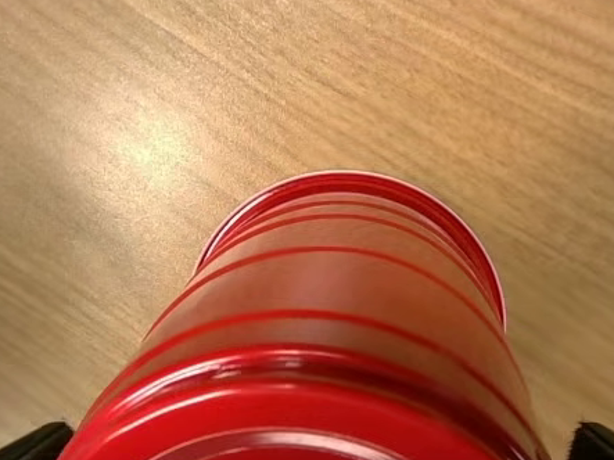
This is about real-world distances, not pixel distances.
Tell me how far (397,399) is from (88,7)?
15.4 centimetres

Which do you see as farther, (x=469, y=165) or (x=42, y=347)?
(x=42, y=347)

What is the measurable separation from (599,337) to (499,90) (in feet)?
0.259

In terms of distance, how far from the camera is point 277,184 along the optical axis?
162mm

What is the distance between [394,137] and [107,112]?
86 millimetres

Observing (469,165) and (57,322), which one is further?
(57,322)

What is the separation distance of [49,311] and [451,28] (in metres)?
0.151

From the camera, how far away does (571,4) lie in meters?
0.146

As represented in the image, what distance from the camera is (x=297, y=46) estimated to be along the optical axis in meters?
0.156

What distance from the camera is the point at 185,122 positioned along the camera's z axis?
16.2 centimetres

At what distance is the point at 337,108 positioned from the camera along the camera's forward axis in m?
0.157

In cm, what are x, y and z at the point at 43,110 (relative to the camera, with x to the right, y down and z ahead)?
(-8.0, -3.6, 16.7)

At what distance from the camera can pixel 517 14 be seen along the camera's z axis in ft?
0.486

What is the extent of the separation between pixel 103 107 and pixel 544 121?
0.423 feet

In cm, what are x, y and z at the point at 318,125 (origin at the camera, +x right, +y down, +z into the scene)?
(0.3, -3.0, 15.8)

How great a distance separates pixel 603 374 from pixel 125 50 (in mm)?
173

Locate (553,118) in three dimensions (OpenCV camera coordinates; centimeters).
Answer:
(6.9, -3.1, 15.1)

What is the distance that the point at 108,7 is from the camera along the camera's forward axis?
0.527ft

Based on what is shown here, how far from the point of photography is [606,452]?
2.84 inches

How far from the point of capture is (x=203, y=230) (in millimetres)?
166

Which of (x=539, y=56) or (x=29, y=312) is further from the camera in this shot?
(x=29, y=312)
